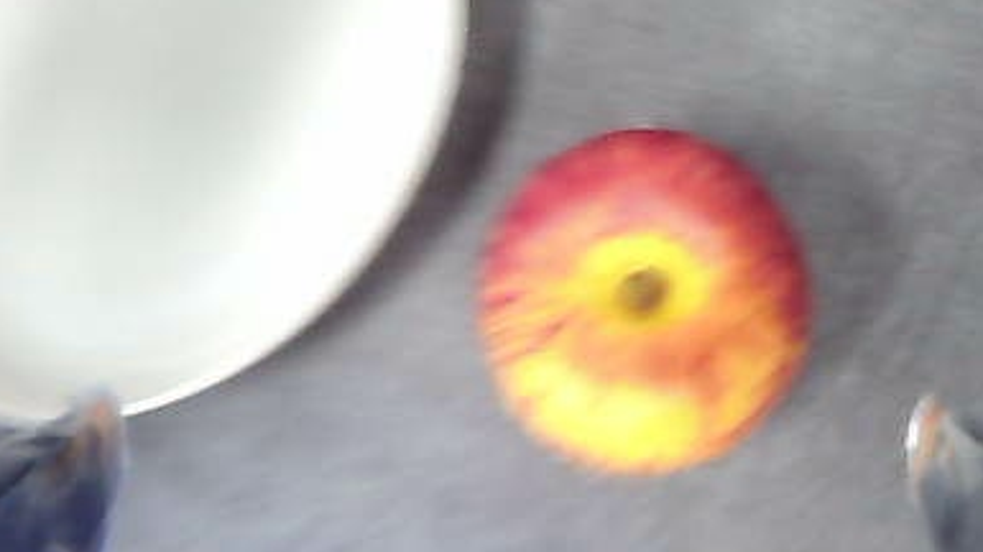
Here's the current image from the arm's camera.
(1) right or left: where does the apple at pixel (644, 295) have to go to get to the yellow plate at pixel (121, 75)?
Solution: Left.
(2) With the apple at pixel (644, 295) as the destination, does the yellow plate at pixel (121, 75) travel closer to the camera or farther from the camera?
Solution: Closer.
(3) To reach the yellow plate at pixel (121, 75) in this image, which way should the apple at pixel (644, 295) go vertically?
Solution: Up.
